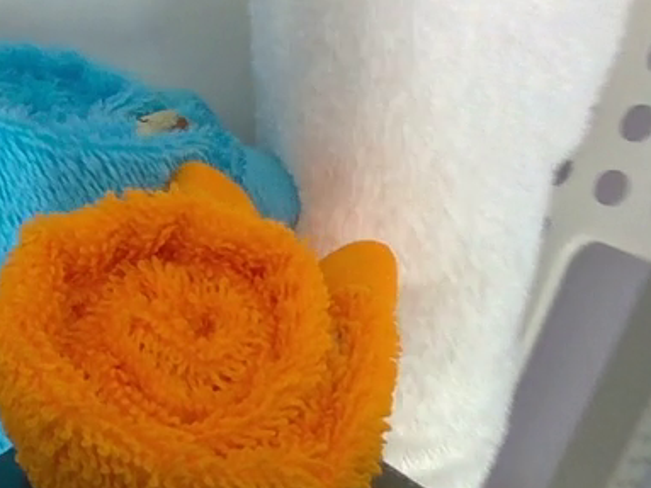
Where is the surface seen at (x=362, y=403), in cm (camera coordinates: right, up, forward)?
(0.4, -2.0, 9.4)

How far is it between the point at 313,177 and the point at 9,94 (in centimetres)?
5.9

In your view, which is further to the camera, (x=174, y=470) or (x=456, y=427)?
(x=456, y=427)

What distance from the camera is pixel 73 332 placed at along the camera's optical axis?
3.47 inches

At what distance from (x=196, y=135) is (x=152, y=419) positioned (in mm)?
56

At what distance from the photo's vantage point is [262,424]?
0.087 meters

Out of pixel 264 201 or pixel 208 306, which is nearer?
pixel 208 306

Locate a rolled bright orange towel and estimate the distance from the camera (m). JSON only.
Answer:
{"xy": [192, 357], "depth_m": 0.091}

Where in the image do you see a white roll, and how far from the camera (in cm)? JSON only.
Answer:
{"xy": [430, 153], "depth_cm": 14.3}

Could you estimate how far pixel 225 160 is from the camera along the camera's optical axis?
125 millimetres

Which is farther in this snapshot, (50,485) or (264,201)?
(264,201)

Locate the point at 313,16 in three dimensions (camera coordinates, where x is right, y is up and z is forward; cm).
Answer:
(-0.3, 4.1, 13.8)

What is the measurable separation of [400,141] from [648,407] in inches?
3.62

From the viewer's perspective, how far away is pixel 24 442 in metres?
0.080

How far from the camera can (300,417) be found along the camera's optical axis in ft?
0.298

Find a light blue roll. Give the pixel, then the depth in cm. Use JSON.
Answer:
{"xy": [22, 119], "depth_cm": 11.2}

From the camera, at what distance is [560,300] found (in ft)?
0.632

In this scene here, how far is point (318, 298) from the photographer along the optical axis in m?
0.099

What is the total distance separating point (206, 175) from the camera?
0.117m

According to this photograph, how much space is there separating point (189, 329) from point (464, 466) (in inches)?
4.13
